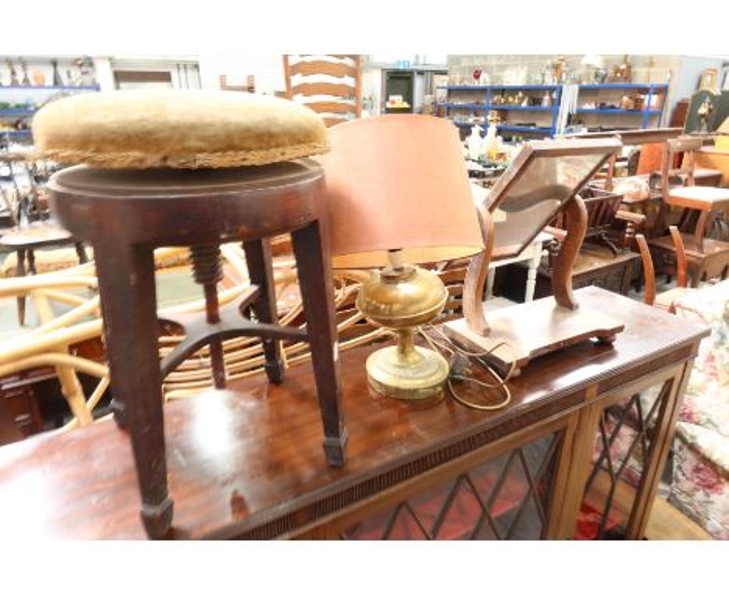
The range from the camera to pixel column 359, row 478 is 36.2 in.
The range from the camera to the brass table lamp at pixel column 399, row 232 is 33.9 in.
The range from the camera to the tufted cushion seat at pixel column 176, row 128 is 25.9 in.
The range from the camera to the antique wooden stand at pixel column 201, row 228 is 27.4 in.
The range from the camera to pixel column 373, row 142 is 34.4 in.
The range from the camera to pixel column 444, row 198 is 35.2 in.
